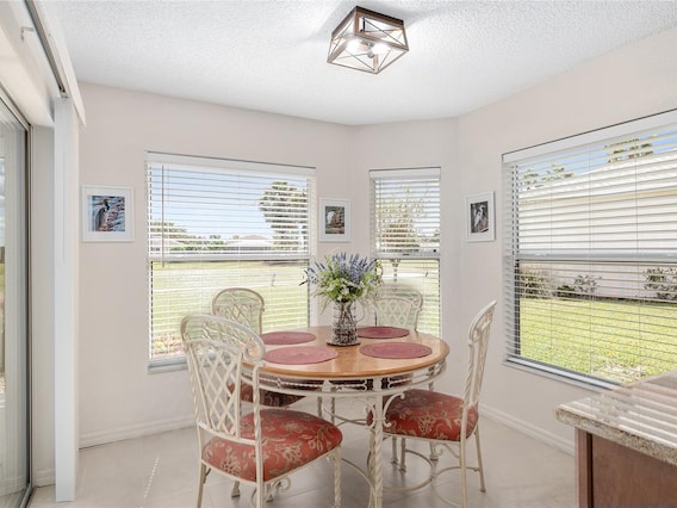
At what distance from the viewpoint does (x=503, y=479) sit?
247 centimetres

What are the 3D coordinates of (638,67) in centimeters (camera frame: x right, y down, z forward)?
(174, -109, 241)

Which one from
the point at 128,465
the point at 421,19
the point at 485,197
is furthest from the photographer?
the point at 485,197

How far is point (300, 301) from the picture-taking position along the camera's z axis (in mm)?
3863

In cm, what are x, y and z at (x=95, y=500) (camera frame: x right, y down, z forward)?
(-131, 133, 235)

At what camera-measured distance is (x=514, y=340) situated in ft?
10.9

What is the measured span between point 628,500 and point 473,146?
10.4 feet

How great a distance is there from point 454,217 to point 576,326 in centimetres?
136

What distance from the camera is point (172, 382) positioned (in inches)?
130

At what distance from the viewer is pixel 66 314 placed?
2329 mm

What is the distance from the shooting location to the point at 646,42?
2362 millimetres

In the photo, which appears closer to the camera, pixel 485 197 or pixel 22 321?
pixel 22 321

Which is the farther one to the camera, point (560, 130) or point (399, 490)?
point (560, 130)

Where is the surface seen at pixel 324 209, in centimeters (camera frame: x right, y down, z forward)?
(-12, -41, 387)

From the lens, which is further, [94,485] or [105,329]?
[105,329]

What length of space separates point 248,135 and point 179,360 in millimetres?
1895

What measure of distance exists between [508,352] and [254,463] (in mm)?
2331

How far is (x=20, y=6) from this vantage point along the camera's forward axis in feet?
4.99

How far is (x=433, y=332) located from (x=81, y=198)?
299cm

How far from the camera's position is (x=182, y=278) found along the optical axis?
133 inches

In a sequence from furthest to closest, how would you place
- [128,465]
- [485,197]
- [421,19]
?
[485,197] > [128,465] > [421,19]

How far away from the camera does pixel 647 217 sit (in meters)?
2.41

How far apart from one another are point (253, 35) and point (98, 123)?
1.44 metres
